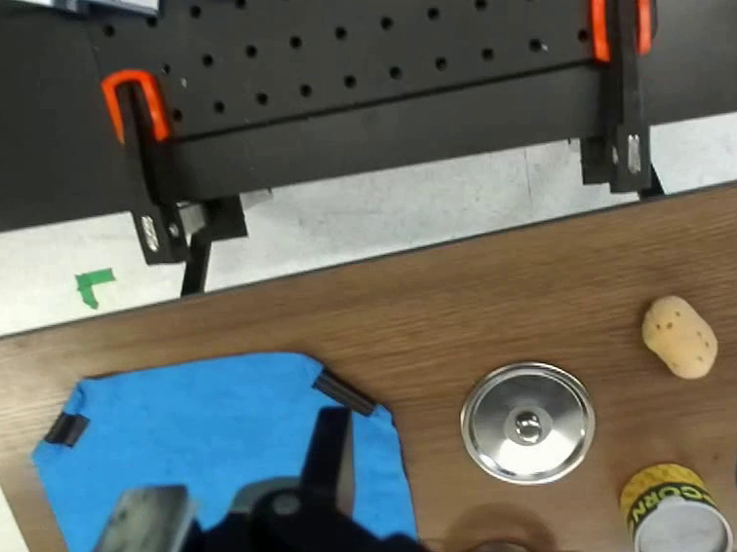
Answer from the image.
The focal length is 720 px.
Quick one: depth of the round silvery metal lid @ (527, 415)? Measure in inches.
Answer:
20.9
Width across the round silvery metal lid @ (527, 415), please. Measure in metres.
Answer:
0.098
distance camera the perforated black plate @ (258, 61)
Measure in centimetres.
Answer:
40.3
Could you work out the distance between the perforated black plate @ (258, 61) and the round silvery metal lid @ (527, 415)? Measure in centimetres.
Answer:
29.8
